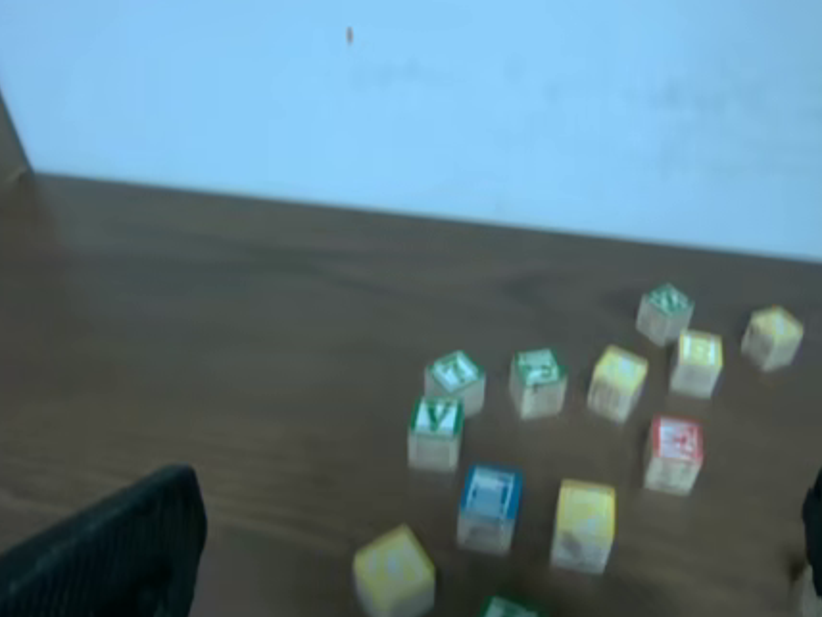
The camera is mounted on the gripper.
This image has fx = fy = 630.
Were the photo printed and hung upside down on a wall, which of the yellow block @ (586, 500) or the yellow-faced cube @ (621, 370) would be seen nearer the floor?
Answer:
the yellow-faced cube
Would moving the green-lettered cube @ (454, 377) leftward in the camera view bring it horizontally closer to the yellow-faced cube @ (621, 370)?
Answer:
no
If the yellow block @ (586, 500) and the green-lettered cube @ (454, 377) swapped places, which one would move leftward in the picture, the green-lettered cube @ (454, 377) or the yellow block @ (586, 500)?
Answer:
the yellow block
Treating the picture as a map oriented with south at the top, which is further south: the green-lettered cube @ (454, 377) or the yellow block @ (586, 500)?
Answer:
the green-lettered cube
